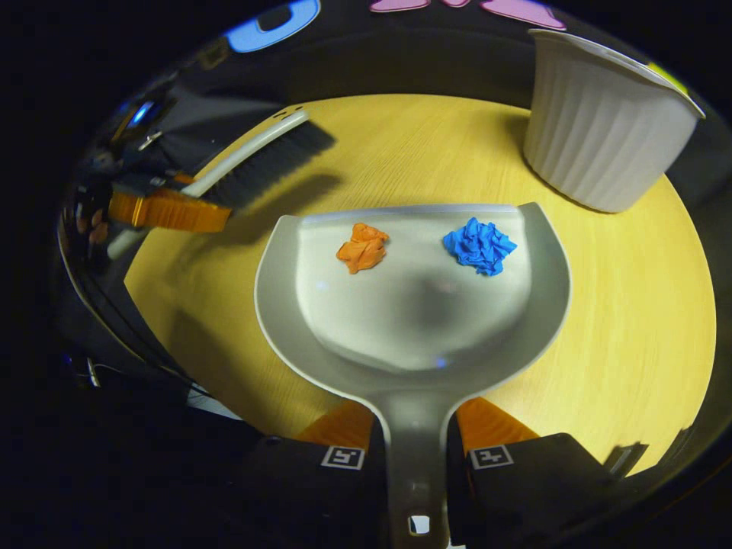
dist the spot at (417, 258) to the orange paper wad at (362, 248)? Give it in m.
0.042
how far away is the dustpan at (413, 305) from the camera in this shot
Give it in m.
0.165
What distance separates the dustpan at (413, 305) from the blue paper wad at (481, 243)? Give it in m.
0.069
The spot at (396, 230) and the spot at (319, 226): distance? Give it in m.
0.064
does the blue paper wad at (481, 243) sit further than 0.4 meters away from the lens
No
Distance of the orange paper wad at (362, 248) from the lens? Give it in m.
0.180
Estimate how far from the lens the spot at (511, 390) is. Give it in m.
0.136
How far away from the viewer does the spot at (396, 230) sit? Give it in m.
0.183
